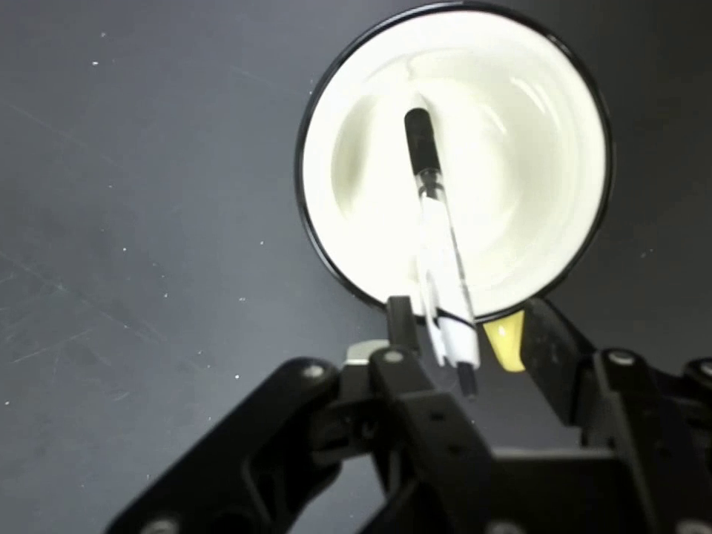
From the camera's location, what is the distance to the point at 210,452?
0.309ft

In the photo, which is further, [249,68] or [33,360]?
[33,360]

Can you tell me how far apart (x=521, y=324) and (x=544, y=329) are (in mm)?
34

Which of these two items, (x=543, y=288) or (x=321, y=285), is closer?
(x=543, y=288)

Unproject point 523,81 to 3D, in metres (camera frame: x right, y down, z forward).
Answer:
(0.052, -0.058, 0.168)

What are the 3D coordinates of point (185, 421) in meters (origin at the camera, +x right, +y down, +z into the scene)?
(-0.087, 0.079, 0.279)

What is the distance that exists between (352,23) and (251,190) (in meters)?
0.09

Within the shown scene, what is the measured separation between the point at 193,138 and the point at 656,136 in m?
0.21

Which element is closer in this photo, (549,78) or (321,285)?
(549,78)

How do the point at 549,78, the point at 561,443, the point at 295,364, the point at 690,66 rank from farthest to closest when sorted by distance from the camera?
the point at 561,443
the point at 690,66
the point at 549,78
the point at 295,364

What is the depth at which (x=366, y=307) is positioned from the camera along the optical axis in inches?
10.34

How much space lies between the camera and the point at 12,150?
0.856 ft

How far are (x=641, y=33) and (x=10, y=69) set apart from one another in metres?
0.28

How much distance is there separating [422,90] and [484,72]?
0.097 feet

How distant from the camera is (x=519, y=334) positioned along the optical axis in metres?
0.19

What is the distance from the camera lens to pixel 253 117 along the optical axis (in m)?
0.25

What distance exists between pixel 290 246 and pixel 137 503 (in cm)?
18.1

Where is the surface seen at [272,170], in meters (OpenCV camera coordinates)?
(-0.038, -0.045, 0.254)

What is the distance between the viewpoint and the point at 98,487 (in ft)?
0.95

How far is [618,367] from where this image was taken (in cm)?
12.0

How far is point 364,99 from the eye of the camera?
0.18 m

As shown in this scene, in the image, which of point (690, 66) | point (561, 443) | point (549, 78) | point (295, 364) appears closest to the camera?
point (295, 364)

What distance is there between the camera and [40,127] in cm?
25.8
